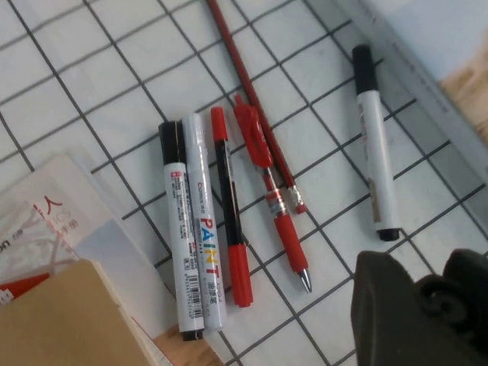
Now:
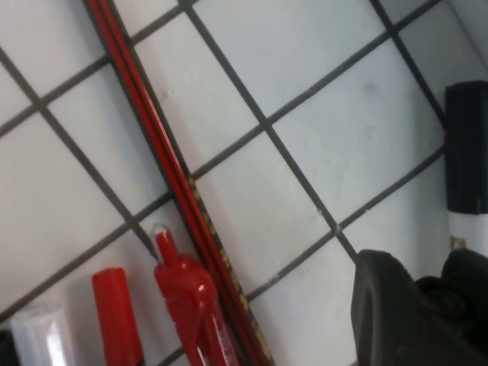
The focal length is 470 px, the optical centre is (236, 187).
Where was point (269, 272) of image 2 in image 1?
[281, 120]
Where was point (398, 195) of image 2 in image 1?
[337, 93]
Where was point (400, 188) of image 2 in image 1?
[338, 90]
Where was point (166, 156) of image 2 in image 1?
[240, 69]
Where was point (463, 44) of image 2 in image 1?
[363, 36]
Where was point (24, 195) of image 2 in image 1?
[188, 83]
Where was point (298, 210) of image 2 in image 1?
[293, 96]
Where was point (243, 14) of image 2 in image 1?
[271, 25]
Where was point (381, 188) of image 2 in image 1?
[330, 90]
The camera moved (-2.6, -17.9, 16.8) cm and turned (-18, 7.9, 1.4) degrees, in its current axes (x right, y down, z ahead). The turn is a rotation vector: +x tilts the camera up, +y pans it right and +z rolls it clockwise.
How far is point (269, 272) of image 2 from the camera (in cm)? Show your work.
Match in image 1: (281, 120)
Lens distortion: small
Without the rotation = (281, 120) rotated by (18, -7.9, -1.4) degrees = (213, -43)
Parallax in y = -43 - 272 = -315 px
Pixels from centre = -43 - 187 = -230 px
Depth = (focal length × move down - pixels from centre × move ahead) / parallax = (470 × (-17.9) - (-230) × 16.8) / (-315) = (-8413 - (-3864)) / (-315) = -4549 / (-315) = 14.4 cm
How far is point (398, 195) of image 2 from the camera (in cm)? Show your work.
Match in image 1: (337, 93)
Lens distortion: small
Without the rotation = (337, 93) rotated by (18, -7.9, -1.4) degrees = (274, -75)
Parallax in y = -75 - 195 = -270 px
Pixels from centre = -75 - 187 = -262 px
Depth = (focal length × move down - pixels from centre × move ahead) / parallax = (470 × (-17.9) - (-262) × 16.8) / (-270) = (-8413 - (-4401.6)) / (-270) = -4011.4 / (-270) = 14.9 cm
